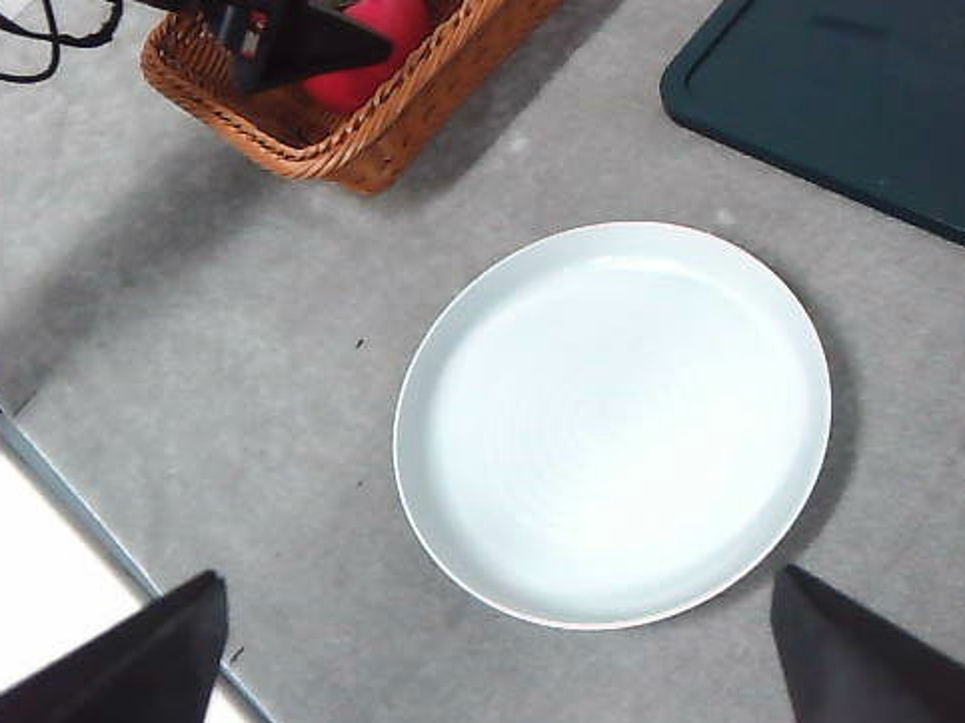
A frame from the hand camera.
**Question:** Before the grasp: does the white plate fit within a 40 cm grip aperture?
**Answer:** Yes

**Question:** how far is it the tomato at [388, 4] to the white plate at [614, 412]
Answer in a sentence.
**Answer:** The segment joining the tomato at [388, 4] and the white plate at [614, 412] has a length of 25.2 cm.

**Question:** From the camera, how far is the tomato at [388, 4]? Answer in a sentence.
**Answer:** The tomato at [388, 4] lies at roughly 47.5 cm from the camera.

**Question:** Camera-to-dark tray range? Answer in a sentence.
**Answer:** The camera sees the dark tray at a depth of 42.0 cm.

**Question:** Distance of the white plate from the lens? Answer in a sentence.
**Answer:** From the lens, the white plate is about 39.0 cm away.

